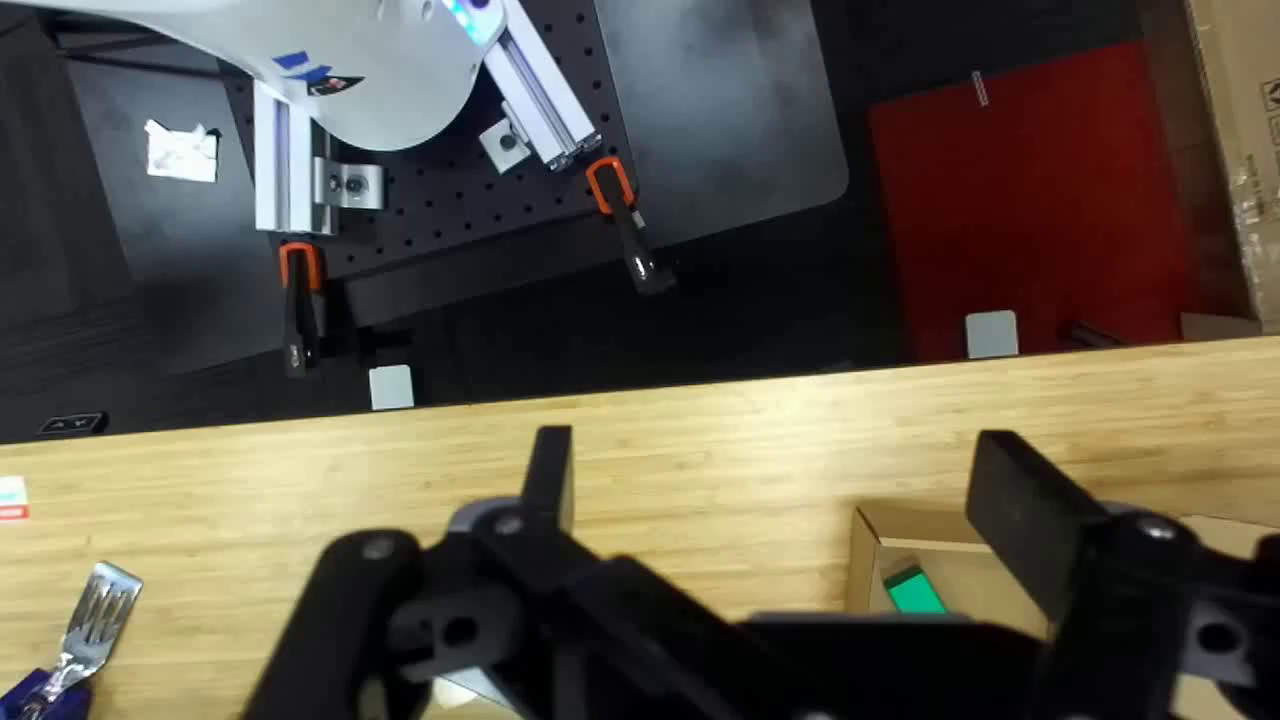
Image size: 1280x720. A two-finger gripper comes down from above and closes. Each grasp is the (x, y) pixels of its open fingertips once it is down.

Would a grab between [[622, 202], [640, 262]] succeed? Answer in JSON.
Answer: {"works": false, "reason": "too_narrow"}

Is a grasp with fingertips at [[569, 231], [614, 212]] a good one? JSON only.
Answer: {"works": false, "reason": "finger_hits_object"}

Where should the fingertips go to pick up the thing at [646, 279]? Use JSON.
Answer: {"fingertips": [[605, 248], [658, 215]]}

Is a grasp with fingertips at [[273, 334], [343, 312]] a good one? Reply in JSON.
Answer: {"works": true}

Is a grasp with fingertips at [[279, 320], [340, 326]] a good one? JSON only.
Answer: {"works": true}

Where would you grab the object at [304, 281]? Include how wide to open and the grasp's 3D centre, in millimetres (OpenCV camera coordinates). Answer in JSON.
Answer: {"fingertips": [[278, 342], [341, 276]], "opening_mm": 82, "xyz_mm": [-279, -45, 619]}

